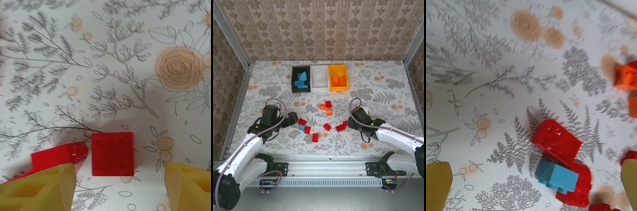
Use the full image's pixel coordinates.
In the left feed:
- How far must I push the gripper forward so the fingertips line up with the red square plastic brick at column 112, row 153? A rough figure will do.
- Approximately 3 centimeters.
